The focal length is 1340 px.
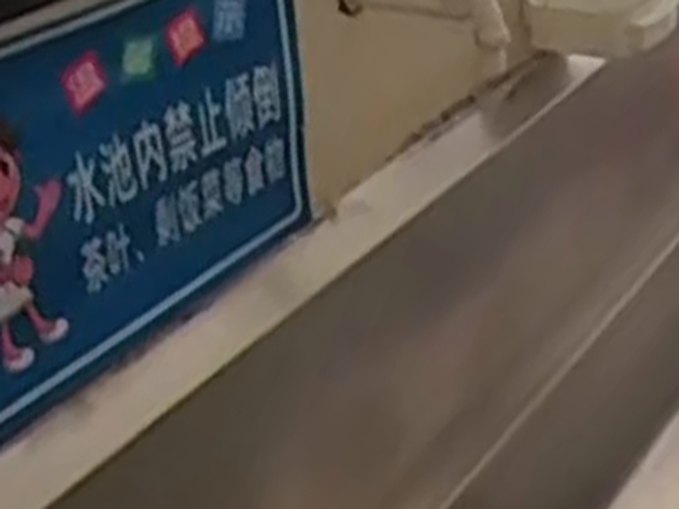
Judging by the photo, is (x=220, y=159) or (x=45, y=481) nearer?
(x=45, y=481)

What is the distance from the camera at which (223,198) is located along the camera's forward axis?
826 mm

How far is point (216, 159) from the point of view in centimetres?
81.0

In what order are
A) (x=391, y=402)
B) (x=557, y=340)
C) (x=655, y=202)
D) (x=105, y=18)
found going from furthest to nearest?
1. (x=655, y=202)
2. (x=557, y=340)
3. (x=391, y=402)
4. (x=105, y=18)

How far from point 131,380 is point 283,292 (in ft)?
0.53

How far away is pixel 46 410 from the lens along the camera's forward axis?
727 millimetres

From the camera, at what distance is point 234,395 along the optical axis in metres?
0.87

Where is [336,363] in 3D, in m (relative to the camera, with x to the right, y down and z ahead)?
(-0.002, 0.079, 0.978)

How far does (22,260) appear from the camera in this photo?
699 mm

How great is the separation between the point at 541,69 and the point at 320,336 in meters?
0.34

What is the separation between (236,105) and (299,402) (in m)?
0.23

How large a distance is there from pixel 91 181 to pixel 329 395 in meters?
0.31

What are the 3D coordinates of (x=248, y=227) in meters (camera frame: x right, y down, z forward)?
(-0.057, -0.017, 0.857)

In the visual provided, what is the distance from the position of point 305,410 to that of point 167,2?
1.069 ft

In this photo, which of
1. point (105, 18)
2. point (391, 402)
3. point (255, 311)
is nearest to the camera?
point (105, 18)

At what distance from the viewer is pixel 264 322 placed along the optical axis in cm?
89.3

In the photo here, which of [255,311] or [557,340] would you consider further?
[557,340]

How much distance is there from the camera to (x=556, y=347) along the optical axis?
130.9 centimetres

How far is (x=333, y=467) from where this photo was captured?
3.227ft

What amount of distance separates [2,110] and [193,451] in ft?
0.84

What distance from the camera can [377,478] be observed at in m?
1.04

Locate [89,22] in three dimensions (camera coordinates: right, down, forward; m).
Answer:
(-0.128, -0.120, 0.705)
